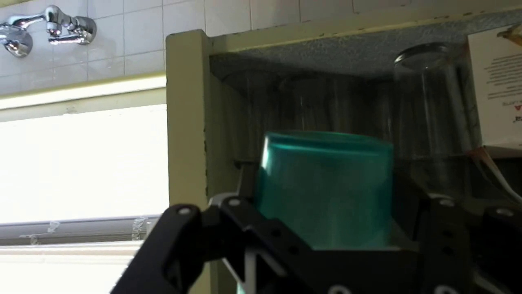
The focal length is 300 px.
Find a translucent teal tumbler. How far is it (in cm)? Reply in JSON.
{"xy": [325, 179], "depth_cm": 13.1}
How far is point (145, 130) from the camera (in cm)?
76.1
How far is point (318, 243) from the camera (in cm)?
13.0
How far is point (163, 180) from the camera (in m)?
0.73
